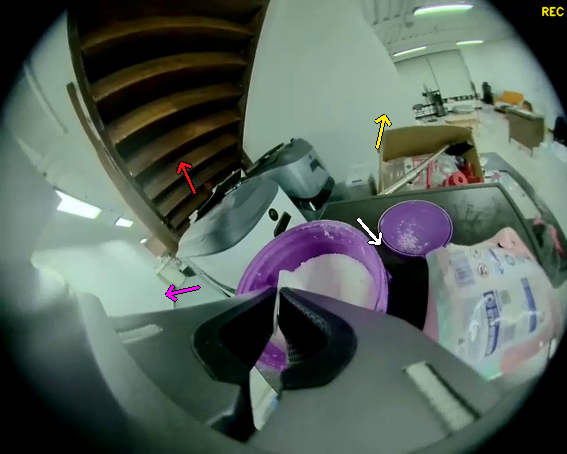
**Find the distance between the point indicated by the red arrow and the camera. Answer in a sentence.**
The point indicated by the red arrow is at a depth of 1003 millimeters.

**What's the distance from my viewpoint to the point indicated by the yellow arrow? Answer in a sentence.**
The camera depth at the point indicated by the yellow arrow is 716 millimeters.

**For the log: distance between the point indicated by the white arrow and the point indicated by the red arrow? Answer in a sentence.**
The point indicated by the red arrow lies at a distance from the point indicated by the white arrow of about 1491 millimeters.

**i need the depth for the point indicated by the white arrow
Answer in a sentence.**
The point indicated by the white arrow has a depth from the camera of 261 millimeters.

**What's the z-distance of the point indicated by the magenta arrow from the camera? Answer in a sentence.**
The point indicated by the magenta arrow sits 2561 millimeters from the camera.

